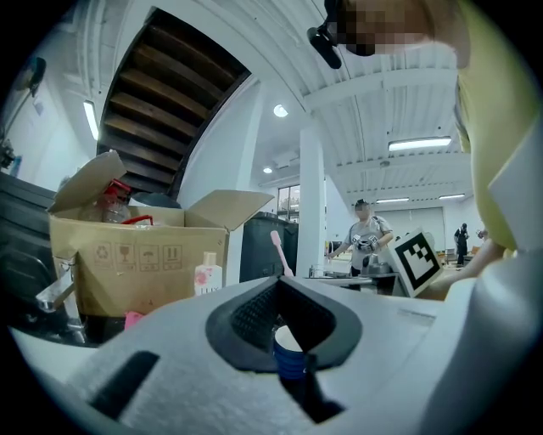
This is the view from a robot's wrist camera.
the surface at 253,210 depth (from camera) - 0.50 m.
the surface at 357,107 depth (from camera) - 1.29 m.
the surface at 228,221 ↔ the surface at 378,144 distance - 2.90 m.
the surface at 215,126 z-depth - 1.42 m.
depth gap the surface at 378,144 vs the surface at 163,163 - 0.51 m.
